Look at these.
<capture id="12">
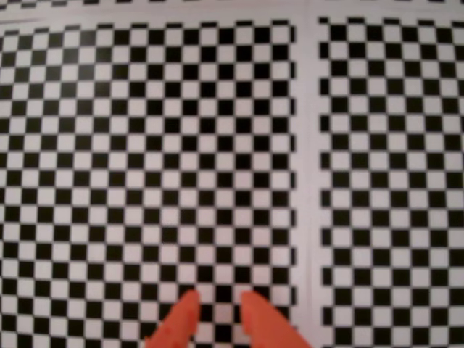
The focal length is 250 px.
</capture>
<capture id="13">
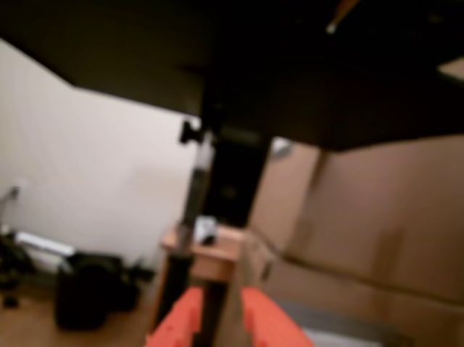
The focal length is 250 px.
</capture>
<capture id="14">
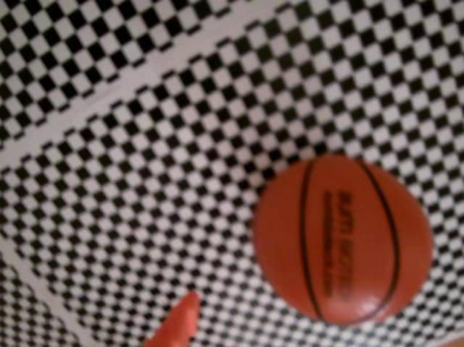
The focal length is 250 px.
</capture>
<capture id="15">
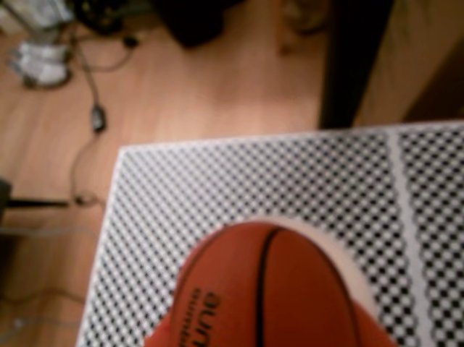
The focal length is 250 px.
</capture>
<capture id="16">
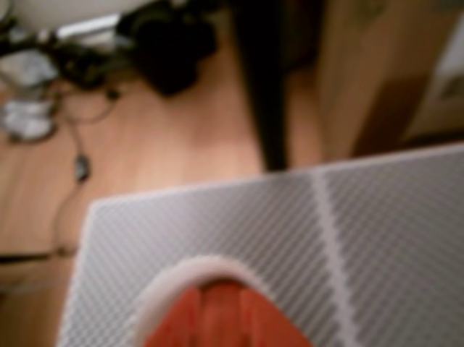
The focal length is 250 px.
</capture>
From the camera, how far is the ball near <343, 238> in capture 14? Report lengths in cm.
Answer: Approx. 7.2cm
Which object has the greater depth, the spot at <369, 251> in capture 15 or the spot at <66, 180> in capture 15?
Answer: The spot at <66, 180> in capture 15
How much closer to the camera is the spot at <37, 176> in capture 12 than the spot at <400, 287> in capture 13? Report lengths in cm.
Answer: 37.9cm
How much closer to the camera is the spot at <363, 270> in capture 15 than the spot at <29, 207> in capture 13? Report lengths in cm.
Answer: 85.2cm
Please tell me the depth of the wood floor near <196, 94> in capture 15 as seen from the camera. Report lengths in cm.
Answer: Approx. 86.3cm
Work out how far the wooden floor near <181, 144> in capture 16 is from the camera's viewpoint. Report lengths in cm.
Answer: Approx. 90.6cm
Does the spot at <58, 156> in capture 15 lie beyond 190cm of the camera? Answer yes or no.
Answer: No
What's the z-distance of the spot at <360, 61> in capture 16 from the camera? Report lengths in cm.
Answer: Approx. 41.1cm
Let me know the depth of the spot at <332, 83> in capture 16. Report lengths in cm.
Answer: Approx. 60.6cm
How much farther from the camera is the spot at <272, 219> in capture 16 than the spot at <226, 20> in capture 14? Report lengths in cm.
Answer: 14.6cm
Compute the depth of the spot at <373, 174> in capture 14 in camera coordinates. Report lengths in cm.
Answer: Approx. 8.0cm
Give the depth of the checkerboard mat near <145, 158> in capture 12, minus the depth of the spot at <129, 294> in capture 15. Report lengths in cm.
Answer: -12.2cm
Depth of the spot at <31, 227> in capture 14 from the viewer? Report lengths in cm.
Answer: Approx. 13.7cm
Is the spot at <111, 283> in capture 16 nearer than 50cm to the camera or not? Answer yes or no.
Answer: Yes
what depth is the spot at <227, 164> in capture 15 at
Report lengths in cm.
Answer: Approx. 23.9cm
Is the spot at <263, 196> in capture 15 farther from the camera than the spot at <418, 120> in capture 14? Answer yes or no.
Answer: Yes
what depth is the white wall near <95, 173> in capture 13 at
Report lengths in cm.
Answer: Approx. 104.2cm
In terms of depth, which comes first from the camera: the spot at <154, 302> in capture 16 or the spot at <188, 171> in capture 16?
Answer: The spot at <154, 302> in capture 16
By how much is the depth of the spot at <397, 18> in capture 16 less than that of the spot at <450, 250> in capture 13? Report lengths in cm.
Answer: 19.7cm
